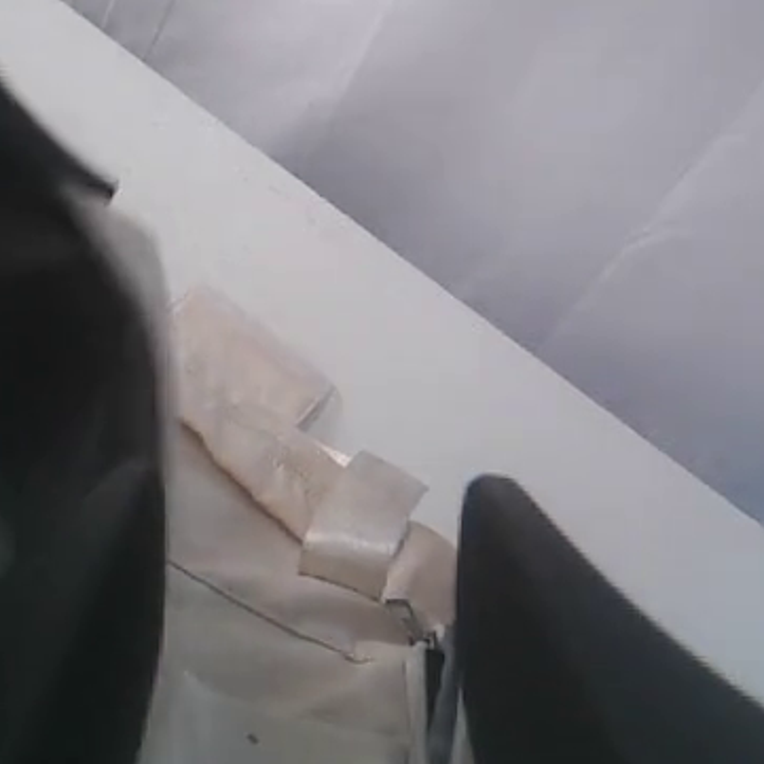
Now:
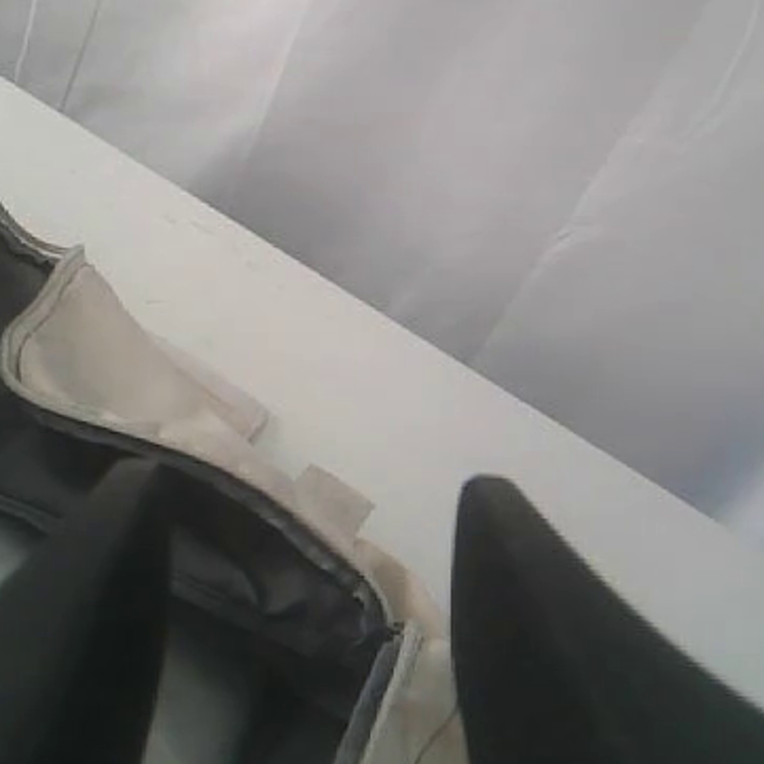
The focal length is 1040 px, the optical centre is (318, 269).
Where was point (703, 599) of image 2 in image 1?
[754, 613]
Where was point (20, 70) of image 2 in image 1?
[107, 19]
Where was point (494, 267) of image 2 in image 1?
[568, 257]
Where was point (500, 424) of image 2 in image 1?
[561, 417]
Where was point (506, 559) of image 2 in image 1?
on the gripper
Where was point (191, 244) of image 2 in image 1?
[265, 209]
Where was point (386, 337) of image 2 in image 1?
[452, 319]
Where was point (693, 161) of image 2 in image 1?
out of view
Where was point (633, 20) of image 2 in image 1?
[743, 16]
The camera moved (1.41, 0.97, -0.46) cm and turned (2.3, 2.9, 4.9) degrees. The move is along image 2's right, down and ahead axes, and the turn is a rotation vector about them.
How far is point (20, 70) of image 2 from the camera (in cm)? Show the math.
Same point in image 1: (107, 19)
Lens distortion: small
Corrected for the turn = (107, 19) rotated by (-2.3, -2.9, -4.9) degrees = (35, 81)
Parallax in x = 35 − 20 = 15 px
Pixels from centre = 35 − 318 = -283 px
Depth = (focal length × move right − pixels from centre × move ahead) / parallax = (1040 × 1.41 − (-283) × (-0.46)) / 15 = (1466.4 − 130.18) / 15 = 1336.22 / 15 = 89.1 cm
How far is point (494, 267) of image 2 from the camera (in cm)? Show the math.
Same point in image 1: (568, 257)
Lens distortion: small
Corrected for the turn = (568, 257) rotated by (-2.3, -2.9, -4.9) degrees = (513, 280)
Parallax in x = 513 − 494 = 19 px
Pixels from centre = 513 − 318 = 195 px
Depth = (focal length × move right − pixels from centre × move ahead) / parallax = (1040 × 1.41 − 195 × (-0.46)) / 19 = (1466.4 − (-89.7)) / 19 = 1556.1 / 19 = 81.9 cm
